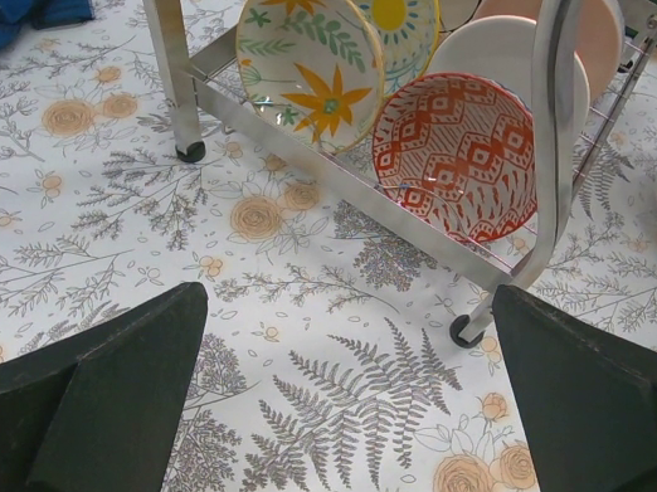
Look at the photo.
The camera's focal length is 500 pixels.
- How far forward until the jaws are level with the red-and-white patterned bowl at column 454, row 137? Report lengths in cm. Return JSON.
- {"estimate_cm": 19.5}
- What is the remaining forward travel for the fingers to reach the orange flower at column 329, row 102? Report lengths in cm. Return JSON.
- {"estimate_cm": 24.2}
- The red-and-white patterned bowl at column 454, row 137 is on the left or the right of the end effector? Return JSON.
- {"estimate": "right"}
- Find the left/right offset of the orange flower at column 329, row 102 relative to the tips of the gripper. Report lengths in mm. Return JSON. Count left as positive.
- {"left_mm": 19}
